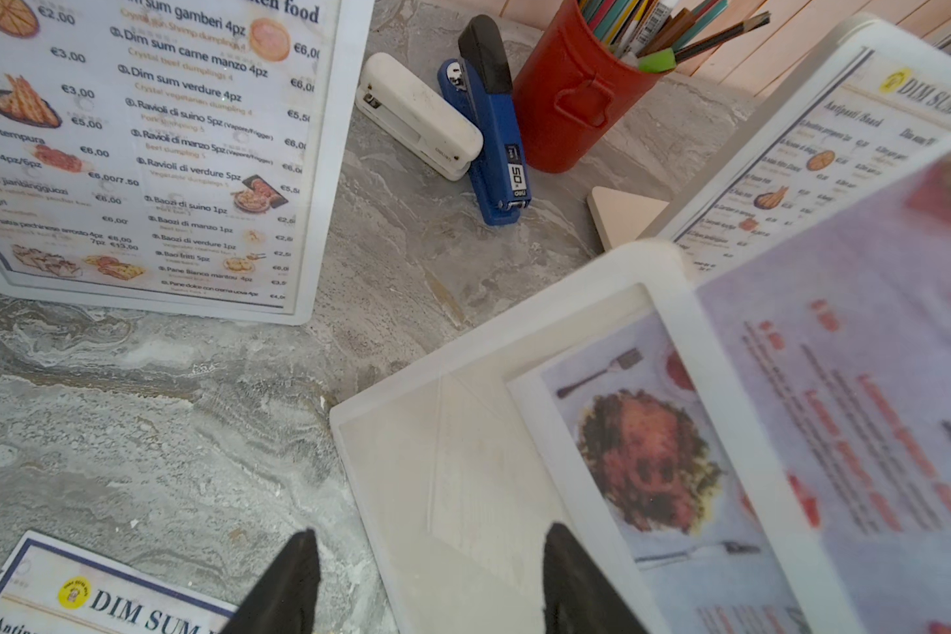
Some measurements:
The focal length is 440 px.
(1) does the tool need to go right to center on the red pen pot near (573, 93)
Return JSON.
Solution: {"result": true}
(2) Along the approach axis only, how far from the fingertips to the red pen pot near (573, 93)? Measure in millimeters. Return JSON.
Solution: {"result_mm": 289}
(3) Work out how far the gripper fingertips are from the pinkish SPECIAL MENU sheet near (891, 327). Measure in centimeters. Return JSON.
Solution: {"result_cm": 10.2}
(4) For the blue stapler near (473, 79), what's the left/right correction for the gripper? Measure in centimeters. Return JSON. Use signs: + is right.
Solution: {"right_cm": 3.5}
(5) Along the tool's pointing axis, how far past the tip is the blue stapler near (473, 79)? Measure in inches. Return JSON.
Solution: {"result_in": 12.7}
